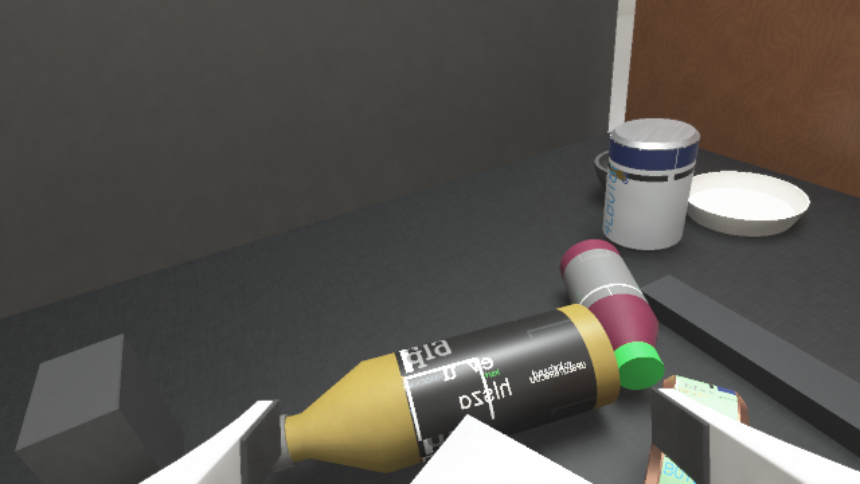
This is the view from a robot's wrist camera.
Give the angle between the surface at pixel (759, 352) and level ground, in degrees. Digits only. 0
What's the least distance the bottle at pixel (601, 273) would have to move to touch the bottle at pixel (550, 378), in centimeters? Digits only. 1
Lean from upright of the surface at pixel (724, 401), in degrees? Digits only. 73
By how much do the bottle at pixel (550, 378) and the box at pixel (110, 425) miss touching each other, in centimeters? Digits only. 6
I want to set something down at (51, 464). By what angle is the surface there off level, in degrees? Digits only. 90
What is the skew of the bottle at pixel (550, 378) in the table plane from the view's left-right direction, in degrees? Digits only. 14
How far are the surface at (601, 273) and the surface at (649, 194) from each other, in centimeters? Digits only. 12
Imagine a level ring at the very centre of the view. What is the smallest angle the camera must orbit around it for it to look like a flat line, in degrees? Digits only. 31
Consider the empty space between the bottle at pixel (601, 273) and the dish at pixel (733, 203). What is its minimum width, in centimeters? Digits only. 13
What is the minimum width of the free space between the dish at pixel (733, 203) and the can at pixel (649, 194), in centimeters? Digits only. 2
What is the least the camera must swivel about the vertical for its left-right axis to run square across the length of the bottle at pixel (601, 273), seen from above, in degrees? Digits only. 6
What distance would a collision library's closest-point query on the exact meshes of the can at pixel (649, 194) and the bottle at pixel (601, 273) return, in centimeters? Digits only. 6
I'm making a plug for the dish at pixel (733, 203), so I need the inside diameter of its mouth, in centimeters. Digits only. 11
